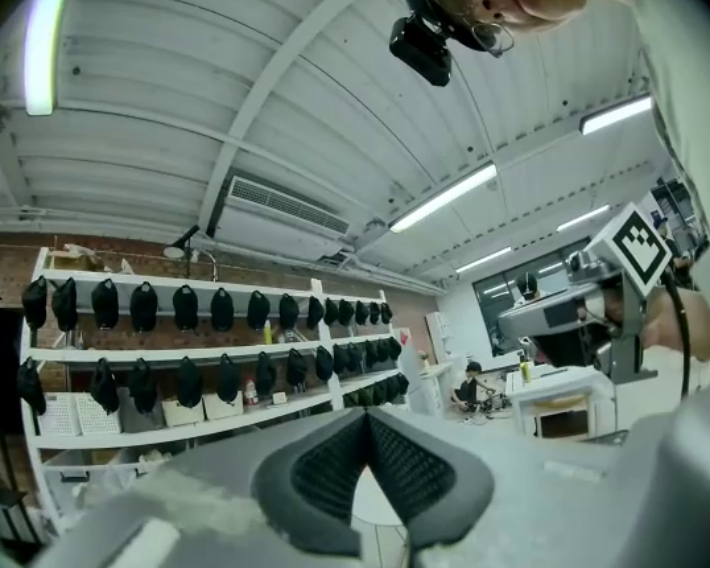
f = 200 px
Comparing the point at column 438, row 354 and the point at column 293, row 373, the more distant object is the point at column 438, row 354.
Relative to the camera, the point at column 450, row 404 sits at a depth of 286 cm.
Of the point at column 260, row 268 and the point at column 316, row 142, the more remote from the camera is the point at column 260, row 268.
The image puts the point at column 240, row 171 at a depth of 148 cm.
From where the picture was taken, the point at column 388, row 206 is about 235 cm away.
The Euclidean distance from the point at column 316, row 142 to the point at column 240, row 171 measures 67 cm.
